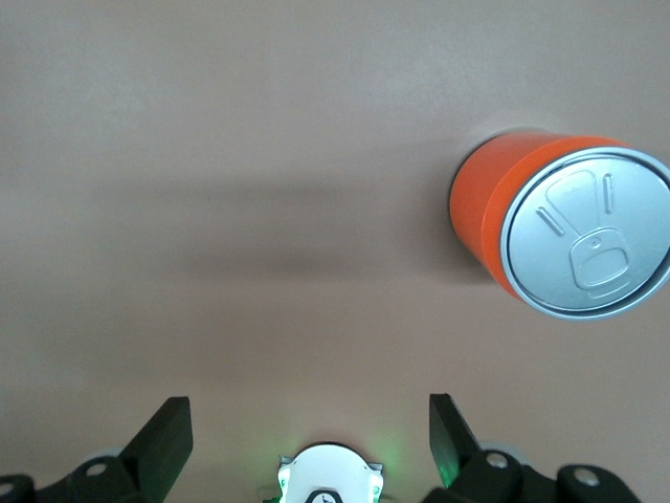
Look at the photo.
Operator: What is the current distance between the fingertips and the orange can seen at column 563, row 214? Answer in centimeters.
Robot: roughly 30.8 centimeters
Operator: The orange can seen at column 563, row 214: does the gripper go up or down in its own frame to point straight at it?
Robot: up
